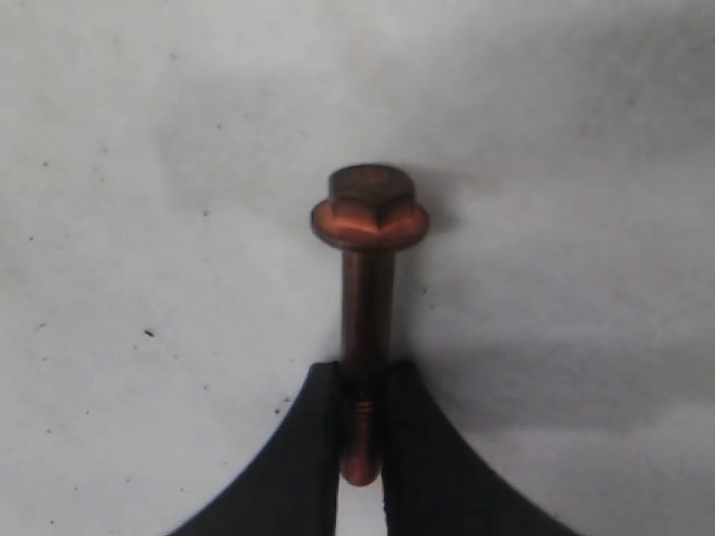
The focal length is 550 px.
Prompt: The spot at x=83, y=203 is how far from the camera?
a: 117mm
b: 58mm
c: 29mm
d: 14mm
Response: a

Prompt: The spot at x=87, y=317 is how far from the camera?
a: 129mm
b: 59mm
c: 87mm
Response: a

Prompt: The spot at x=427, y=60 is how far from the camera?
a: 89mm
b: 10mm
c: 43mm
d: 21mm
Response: a

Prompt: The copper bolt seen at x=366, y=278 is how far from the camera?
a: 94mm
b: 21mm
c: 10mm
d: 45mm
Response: a

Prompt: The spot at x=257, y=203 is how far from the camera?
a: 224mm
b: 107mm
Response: b

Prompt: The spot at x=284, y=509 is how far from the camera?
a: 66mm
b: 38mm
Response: a

